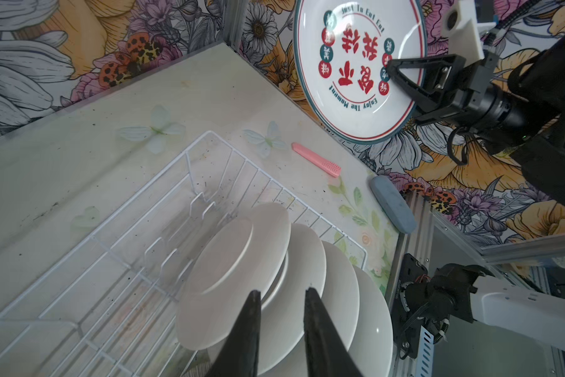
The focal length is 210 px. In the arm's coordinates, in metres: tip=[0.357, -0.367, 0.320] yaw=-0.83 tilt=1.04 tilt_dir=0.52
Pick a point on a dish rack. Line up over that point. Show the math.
Dish rack: at (89, 323)
Spot straight below the gripper: (229, 311)
Gap right in the image ≈ -0.160 m
Gap up in the image ≈ -0.012 m
Image right, in the arm's axes = (cos(yaw), sin(yaw)) = (cos(-0.83), sin(-0.83)) = (0.675, -0.738)
Image up, in the arm's axes = (-sin(yaw), cos(yaw)) = (0.738, 0.675)
Move = gap right * image right + gap up * image up = -0.160 * (0.675, -0.738) + (-0.012) * (0.738, 0.675) = (-0.117, 0.110) m
New position = tip + move = (0.357, -0.367) + (-0.117, 0.110) = (0.240, -0.257) m
Distance to move = sqrt((-0.117)^2 + 0.110^2) = 0.161 m
Lined up before the move (within 0.02 m)? 0.161 >= 0.02, so no
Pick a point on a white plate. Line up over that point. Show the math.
White plate: at (206, 313)
Spot straight below the gripper: (229, 311)
Gap right in the image ≈ -0.020 m
Gap up in the image ≈ -0.002 m
Image right, in the arm's axes = (cos(yaw), sin(yaw)) = (cos(-0.83), sin(-0.83)) = (0.675, -0.738)
Image up, in the arm's axes = (-sin(yaw), cos(yaw)) = (0.738, 0.675)
Move = gap right * image right + gap up * image up = -0.020 * (0.675, -0.738) + (-0.002) * (0.738, 0.675) = (-0.015, 0.013) m
New position = tip + move = (0.357, -0.367) + (-0.015, 0.013) = (0.342, -0.354) m
Distance to move = sqrt((-0.015)^2 + 0.013^2) = 0.01985 m
Lined up before the move (within 0.02 m)? 0.01985 < 0.02, so yes
